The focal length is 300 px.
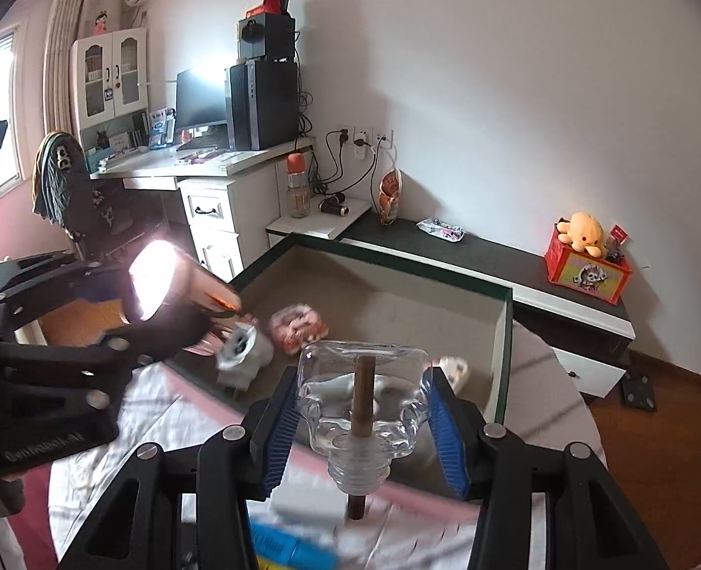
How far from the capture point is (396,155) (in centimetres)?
116.6

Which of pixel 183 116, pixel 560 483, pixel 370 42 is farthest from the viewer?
pixel 183 116

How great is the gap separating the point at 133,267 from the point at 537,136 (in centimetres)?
121.7

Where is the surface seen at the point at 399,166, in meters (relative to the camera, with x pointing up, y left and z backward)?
(0.490, -0.200, -1.184)

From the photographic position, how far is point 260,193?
1.07m

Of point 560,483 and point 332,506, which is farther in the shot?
point 332,506

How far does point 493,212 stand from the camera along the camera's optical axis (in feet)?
3.64

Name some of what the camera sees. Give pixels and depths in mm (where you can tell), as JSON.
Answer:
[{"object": "white desk", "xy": [209, 177], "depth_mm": 963}, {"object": "clear glass bottle", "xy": [364, 395]}, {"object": "dark low shelf", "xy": [491, 256], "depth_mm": 1061}, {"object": "red toy crate", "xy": [587, 268], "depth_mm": 834}]

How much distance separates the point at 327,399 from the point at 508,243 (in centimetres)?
125.1

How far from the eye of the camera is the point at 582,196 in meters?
0.89

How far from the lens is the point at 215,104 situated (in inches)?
47.15

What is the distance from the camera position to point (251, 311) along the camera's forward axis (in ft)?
1.09

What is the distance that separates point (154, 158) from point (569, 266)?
1968 mm

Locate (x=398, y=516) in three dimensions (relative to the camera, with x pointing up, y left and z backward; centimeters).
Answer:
(-16.3, -3.3, -16.9)

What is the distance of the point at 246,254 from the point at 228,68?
743 millimetres

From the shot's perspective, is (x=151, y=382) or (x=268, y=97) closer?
(x=151, y=382)

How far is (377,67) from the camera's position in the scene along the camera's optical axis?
3.229 ft

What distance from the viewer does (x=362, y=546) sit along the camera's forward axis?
0.493 feet
